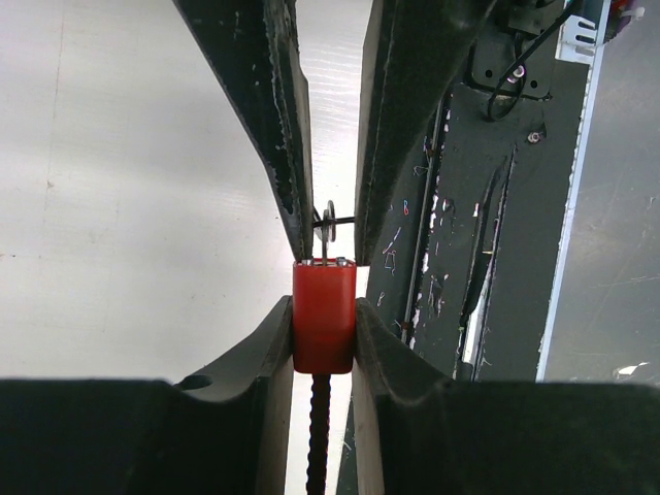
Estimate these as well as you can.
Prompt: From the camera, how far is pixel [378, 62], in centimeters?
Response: 7

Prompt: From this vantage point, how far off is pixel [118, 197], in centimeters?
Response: 29

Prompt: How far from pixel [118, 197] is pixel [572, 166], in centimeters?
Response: 36

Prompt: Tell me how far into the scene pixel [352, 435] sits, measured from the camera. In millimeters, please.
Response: 337

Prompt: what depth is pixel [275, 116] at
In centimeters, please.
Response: 8

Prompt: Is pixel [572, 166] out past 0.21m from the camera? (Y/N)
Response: Y

